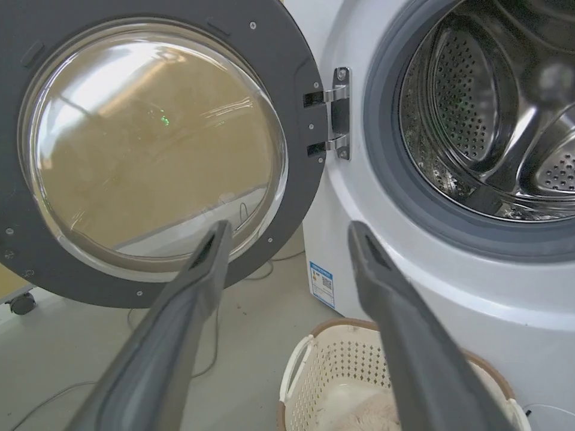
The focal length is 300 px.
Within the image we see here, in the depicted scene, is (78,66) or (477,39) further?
(477,39)

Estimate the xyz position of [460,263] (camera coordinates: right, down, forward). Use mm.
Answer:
(244, 68, 413)

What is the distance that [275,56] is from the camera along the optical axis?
1.183 feet

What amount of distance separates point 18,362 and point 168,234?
666mm

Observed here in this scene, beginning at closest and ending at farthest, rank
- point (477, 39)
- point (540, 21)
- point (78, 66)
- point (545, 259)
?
point (78, 66) < point (545, 259) < point (540, 21) < point (477, 39)

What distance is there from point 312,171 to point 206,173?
0.169 metres

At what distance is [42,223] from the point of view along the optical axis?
1.066ft

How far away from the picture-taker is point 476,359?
1.402 ft

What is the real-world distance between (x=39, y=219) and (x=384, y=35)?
46.8 cm

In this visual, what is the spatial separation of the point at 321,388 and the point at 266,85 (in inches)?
20.35

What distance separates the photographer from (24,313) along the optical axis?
813mm

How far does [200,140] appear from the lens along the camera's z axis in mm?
347

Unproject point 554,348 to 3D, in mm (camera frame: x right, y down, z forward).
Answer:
(326, 163, 344)

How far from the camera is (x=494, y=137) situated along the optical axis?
2.087 ft

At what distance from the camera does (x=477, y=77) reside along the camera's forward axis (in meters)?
0.619

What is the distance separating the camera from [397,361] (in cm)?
7.0

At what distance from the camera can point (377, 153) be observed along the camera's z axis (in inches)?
17.41

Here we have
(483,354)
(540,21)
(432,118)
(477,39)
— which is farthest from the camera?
(432,118)

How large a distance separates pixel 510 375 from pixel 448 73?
61.2 cm

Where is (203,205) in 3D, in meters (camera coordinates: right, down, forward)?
(-0.109, -0.013, 0.378)

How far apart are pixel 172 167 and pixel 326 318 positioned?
52.6cm

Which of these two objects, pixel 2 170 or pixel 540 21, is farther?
pixel 540 21

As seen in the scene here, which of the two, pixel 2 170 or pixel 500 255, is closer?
pixel 2 170
